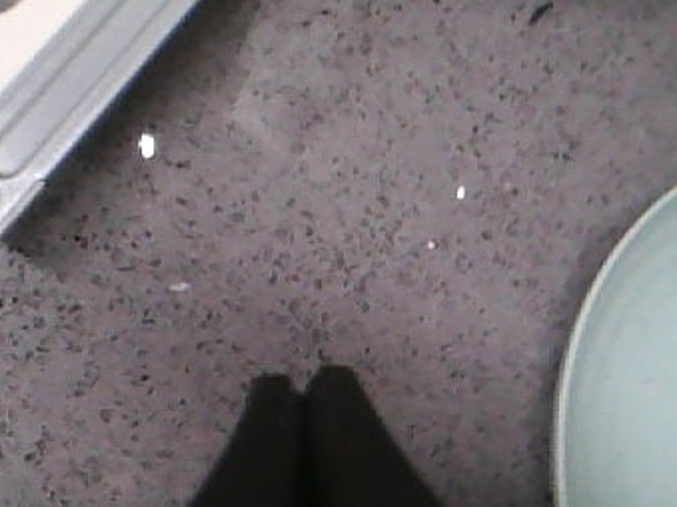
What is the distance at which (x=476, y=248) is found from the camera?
28.3 centimetres

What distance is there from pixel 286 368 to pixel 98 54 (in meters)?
0.094

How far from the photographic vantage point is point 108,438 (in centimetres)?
24.4

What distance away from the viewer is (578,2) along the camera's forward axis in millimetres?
315

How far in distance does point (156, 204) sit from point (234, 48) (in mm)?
52

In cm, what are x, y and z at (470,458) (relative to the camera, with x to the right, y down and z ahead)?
(3.5, 5.4, 26.7)

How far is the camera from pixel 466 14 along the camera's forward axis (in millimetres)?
302

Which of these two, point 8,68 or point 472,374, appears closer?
point 8,68

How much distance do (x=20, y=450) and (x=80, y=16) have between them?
0.105 meters

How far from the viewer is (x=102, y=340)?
0.818 feet

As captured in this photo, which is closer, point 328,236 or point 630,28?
point 328,236

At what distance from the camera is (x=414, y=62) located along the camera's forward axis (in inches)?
11.55

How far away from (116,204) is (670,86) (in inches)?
7.02

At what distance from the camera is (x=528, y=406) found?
0.275 meters

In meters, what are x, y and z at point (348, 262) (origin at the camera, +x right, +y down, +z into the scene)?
(0.003, 0.002, 0.272)

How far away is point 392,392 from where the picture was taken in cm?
26.6

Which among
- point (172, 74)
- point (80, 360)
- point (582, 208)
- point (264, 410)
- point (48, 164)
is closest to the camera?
point (264, 410)

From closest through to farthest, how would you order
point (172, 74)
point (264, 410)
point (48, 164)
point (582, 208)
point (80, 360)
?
point (264, 410), point (48, 164), point (80, 360), point (172, 74), point (582, 208)

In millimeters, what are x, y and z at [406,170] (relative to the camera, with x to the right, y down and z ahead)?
(20, -24, 284)

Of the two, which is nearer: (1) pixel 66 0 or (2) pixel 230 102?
(1) pixel 66 0

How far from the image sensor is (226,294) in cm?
26.1

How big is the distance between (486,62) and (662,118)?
2.33 inches

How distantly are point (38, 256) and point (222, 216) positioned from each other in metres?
0.049
